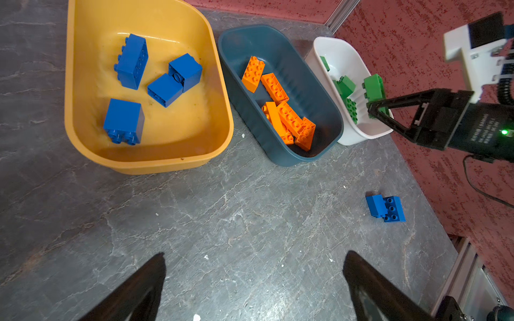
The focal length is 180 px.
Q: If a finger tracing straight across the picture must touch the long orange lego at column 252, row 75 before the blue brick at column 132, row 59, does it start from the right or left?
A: right
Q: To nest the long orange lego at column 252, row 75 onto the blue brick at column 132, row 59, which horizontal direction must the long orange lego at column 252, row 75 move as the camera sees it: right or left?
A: left
